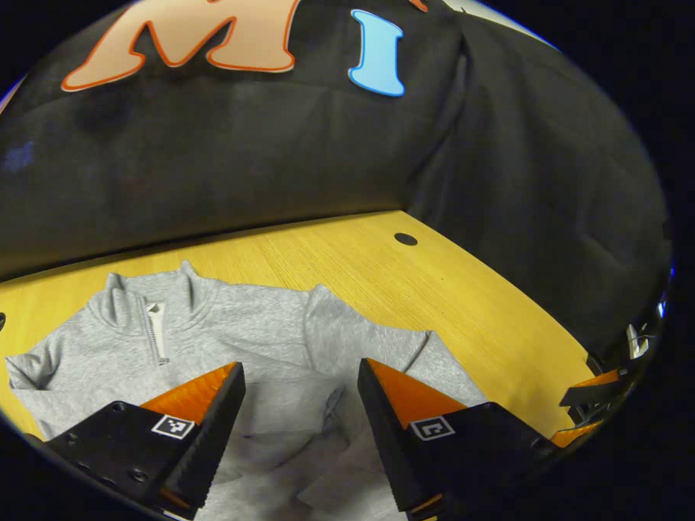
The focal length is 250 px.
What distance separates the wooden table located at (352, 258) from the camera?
15 inches
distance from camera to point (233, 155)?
11 inches
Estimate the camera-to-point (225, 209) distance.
13 inches
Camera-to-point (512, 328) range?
13 inches
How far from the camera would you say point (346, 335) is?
9 inches
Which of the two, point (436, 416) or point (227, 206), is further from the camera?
point (227, 206)
